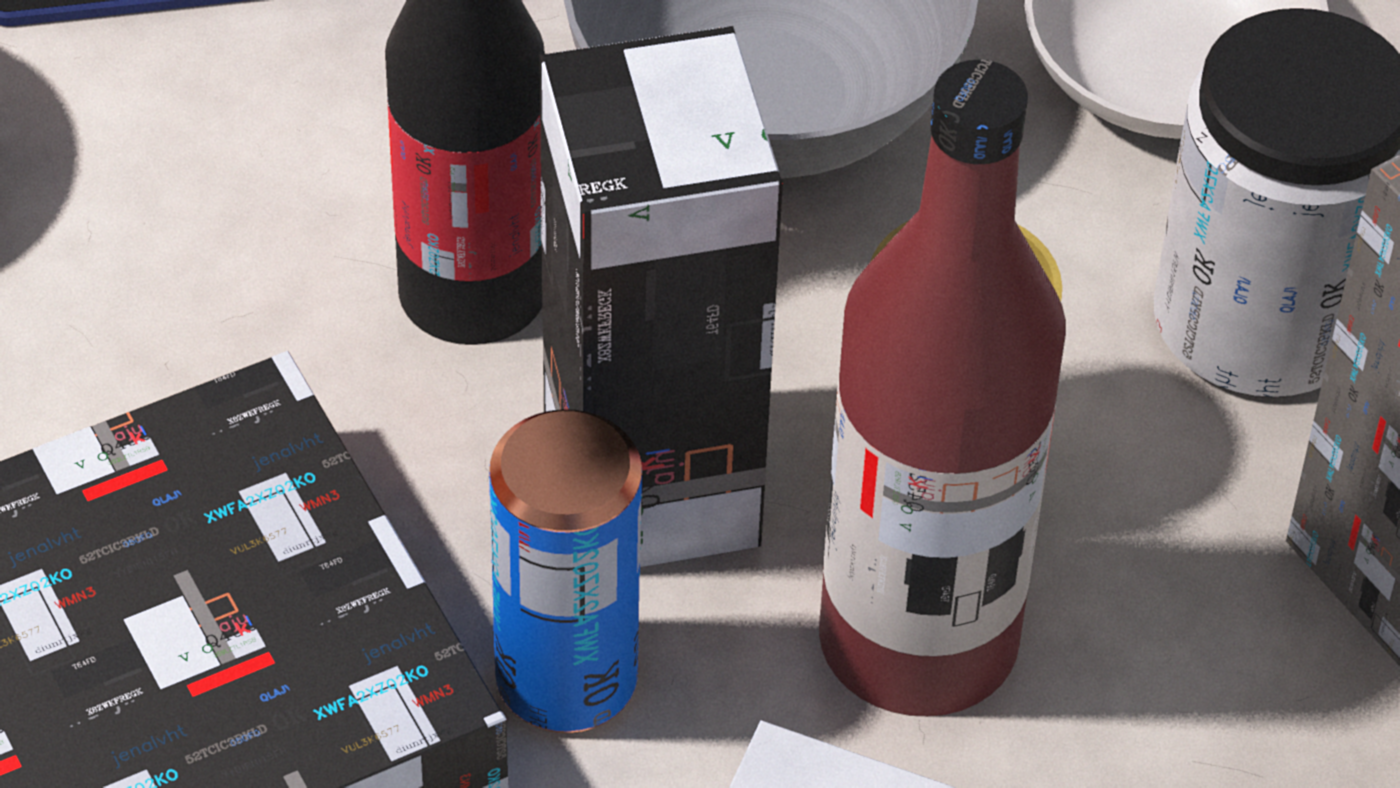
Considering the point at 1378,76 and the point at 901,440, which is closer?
the point at 901,440

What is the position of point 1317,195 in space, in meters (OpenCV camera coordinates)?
(0.229, -0.074, 1.512)

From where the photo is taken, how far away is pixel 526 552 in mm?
1418

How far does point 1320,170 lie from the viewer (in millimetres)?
1503

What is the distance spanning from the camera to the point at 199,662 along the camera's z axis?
145.7 centimetres

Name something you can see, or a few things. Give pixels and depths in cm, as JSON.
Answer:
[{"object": "jar", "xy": [1273, 196], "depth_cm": 151.4}, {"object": "can", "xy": [565, 568], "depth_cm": 141.9}]

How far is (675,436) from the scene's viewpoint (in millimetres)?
1492

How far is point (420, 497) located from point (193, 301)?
0.135 meters

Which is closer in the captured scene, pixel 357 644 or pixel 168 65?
pixel 357 644

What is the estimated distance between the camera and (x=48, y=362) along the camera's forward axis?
160.8cm

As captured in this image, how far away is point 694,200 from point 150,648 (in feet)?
0.854

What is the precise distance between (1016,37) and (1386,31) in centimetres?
15.8

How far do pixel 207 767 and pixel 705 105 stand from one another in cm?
29.0

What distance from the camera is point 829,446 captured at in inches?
62.63

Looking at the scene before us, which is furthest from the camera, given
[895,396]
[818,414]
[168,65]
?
[168,65]

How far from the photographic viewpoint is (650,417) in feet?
4.855

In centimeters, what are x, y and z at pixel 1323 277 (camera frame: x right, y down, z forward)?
(23.7, -4.4, 154.8)

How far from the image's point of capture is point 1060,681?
1525 mm
